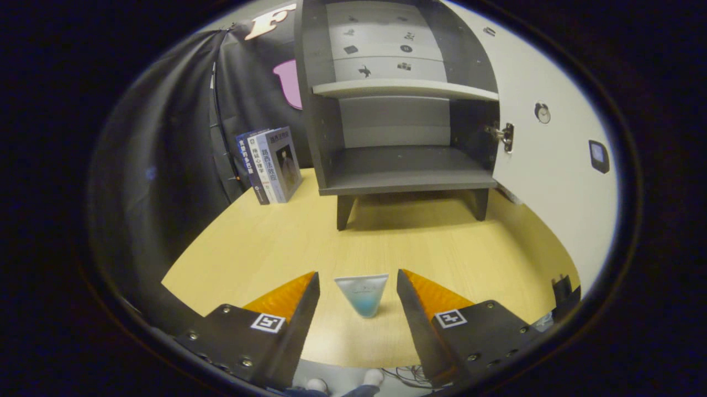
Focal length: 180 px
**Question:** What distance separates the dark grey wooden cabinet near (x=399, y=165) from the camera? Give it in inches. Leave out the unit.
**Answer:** 14.1

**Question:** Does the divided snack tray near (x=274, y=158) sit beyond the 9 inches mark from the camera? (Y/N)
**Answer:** Not in view.

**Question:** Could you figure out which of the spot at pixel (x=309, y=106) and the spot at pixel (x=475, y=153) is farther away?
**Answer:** spot at pixel (x=475, y=153)

